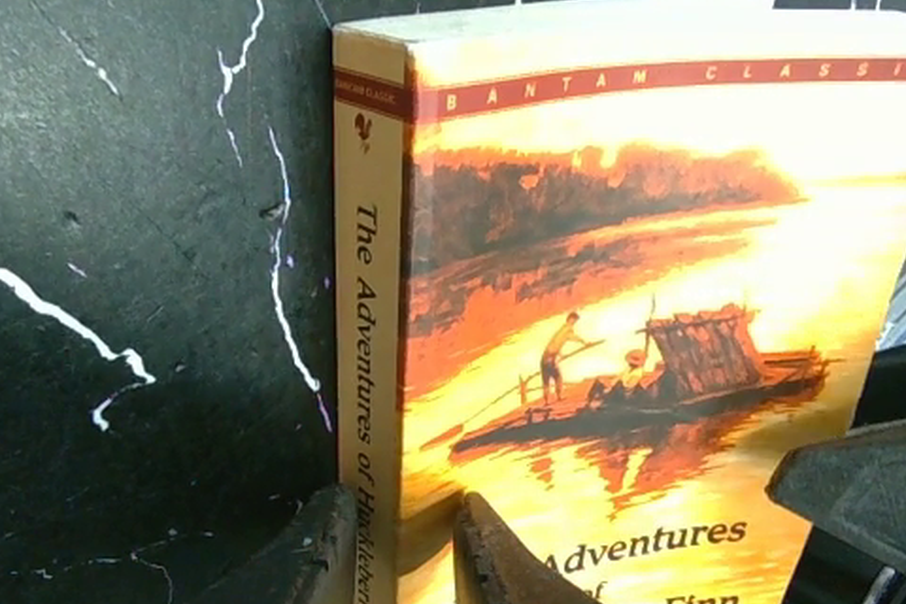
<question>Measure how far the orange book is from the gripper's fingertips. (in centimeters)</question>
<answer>About 7.0 cm.</answer>
